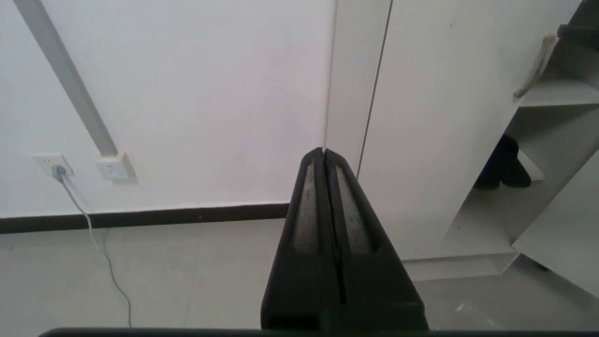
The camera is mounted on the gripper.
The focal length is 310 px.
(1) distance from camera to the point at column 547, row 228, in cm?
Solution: 63.2 cm.
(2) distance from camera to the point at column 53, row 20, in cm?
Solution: 51.6 cm.
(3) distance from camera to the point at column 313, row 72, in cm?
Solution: 62.1 cm.
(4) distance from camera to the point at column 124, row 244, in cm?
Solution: 82.1 cm.
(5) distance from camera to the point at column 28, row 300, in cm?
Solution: 72.1 cm.
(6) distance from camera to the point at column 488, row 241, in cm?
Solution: 73.6 cm.
